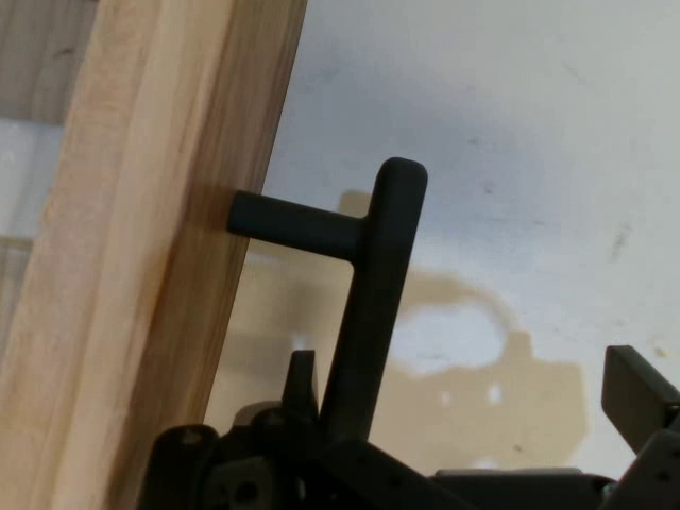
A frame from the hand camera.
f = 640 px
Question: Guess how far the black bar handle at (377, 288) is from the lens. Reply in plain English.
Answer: From the lens, the black bar handle at (377, 288) is about 17.0 cm away.

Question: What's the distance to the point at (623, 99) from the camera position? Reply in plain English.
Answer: The range from the camera to the point at (623, 99) is 26.4 cm.

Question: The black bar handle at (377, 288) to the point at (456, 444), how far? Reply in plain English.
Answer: Taking depth into account, the black bar handle at (377, 288) and the point at (456, 444) are 11.1 cm apart.

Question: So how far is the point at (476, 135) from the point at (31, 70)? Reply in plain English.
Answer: Measured in 3D, the distance from the point at (476, 135) to the point at (31, 70) is 18.0 cm.

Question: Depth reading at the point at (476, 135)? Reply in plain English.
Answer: The camera's distance to the point at (476, 135) comes out to 26.2 cm.

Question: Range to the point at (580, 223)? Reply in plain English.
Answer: The point at (580, 223) appears at a camera distance of 25.9 cm.

